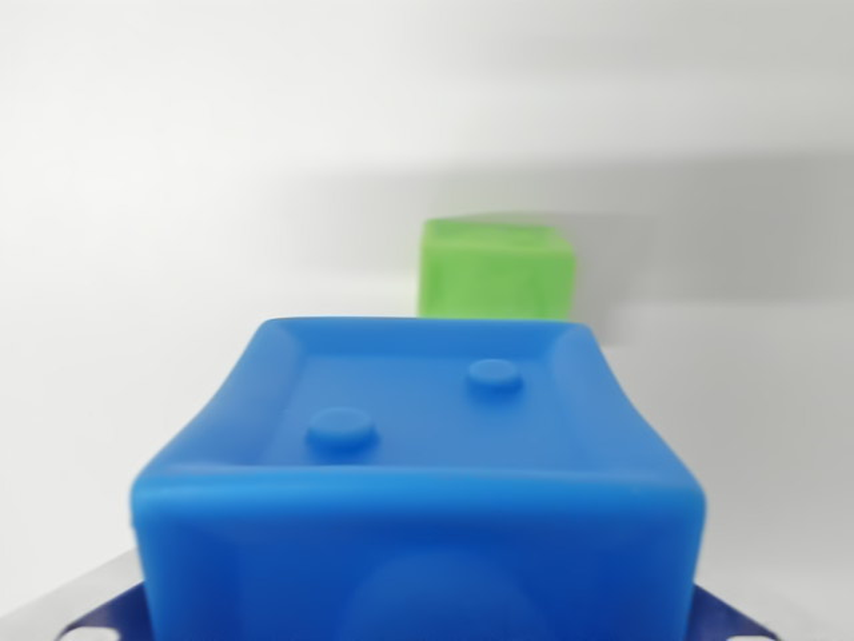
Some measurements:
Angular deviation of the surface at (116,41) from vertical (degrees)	90
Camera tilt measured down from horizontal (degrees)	74
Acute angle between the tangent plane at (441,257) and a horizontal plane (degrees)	2
